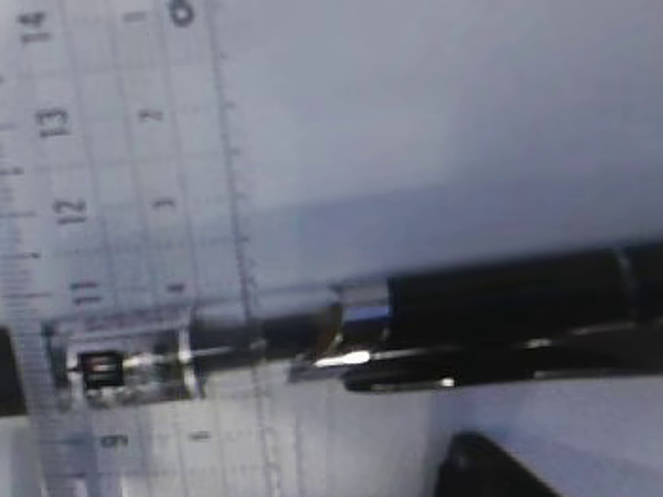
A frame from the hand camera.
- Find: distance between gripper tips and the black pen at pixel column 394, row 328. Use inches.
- 1.3 in
